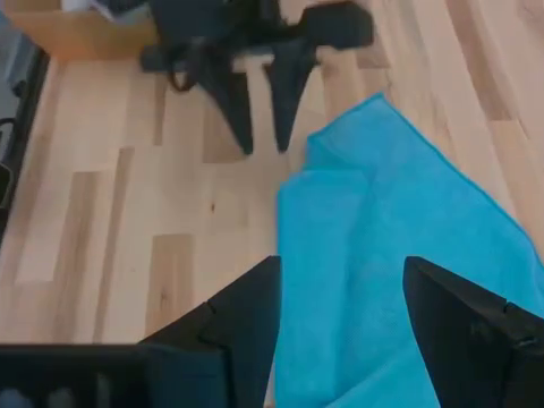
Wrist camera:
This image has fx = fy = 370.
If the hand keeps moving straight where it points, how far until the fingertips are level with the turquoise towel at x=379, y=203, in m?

0.243 m

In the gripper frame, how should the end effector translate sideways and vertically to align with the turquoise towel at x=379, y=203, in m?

right 0.058 m; down 0.069 m

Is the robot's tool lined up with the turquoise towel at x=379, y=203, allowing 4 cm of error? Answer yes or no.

no

